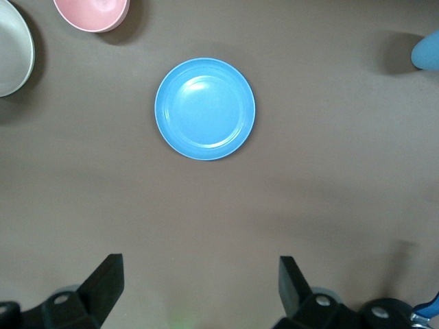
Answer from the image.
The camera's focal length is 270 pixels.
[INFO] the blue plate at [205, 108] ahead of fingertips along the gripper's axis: 15.4 in
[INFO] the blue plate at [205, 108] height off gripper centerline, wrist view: up: 5.1 in
